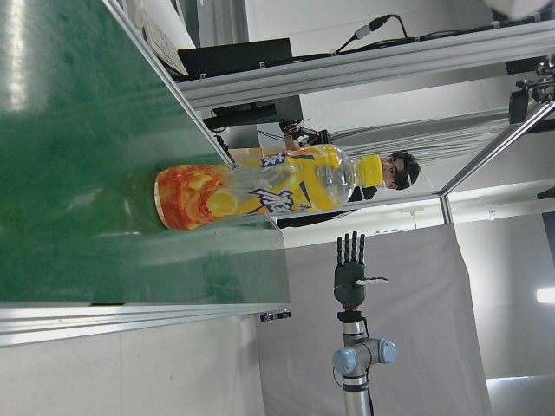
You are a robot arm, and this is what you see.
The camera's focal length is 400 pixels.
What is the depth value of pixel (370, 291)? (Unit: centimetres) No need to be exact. That's 177 cm.
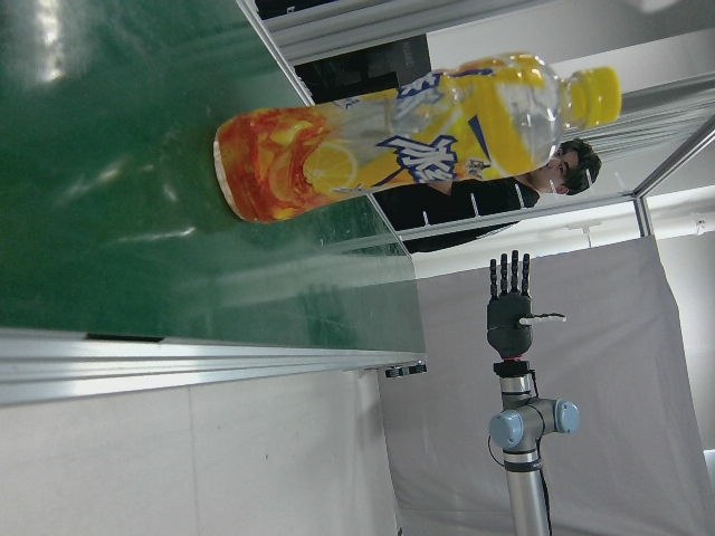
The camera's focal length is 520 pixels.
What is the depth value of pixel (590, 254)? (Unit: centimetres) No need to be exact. That's 163 cm.
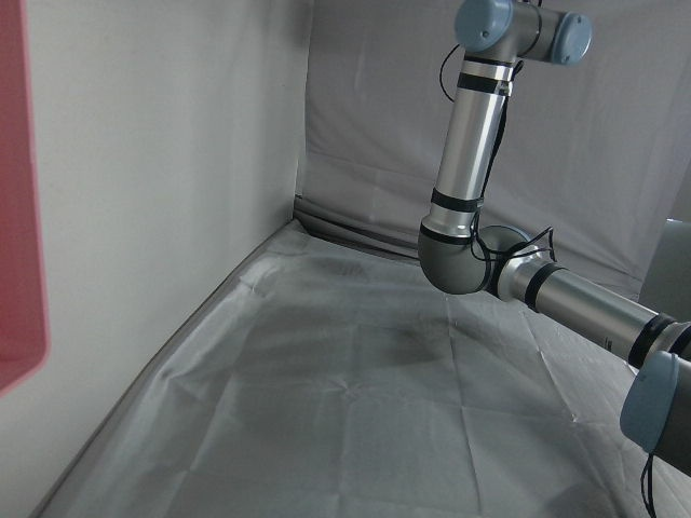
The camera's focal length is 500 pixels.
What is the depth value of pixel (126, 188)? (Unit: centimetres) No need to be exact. That's 57 cm.
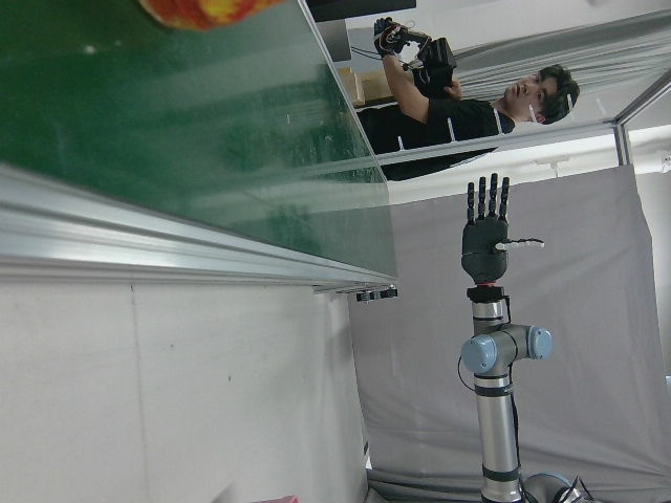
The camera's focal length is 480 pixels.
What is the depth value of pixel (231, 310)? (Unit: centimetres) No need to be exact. That's 71 cm.
